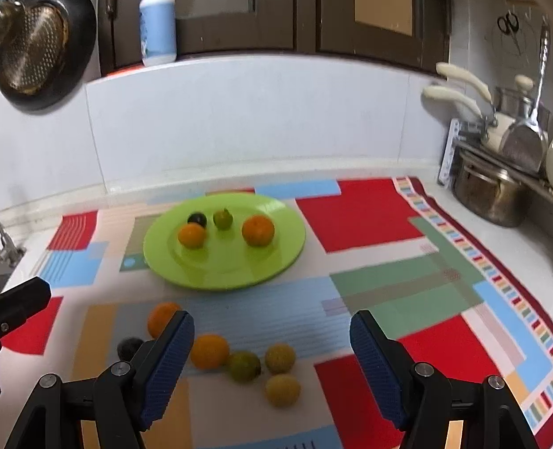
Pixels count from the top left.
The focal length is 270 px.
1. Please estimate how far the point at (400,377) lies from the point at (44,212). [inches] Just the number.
23.4
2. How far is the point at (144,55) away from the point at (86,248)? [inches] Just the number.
12.7
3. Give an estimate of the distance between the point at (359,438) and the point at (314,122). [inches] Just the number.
18.1
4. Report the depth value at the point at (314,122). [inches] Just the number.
18.0
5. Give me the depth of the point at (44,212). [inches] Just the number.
15.4
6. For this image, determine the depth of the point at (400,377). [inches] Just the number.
2.6
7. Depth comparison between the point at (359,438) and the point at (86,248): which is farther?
point at (86,248)
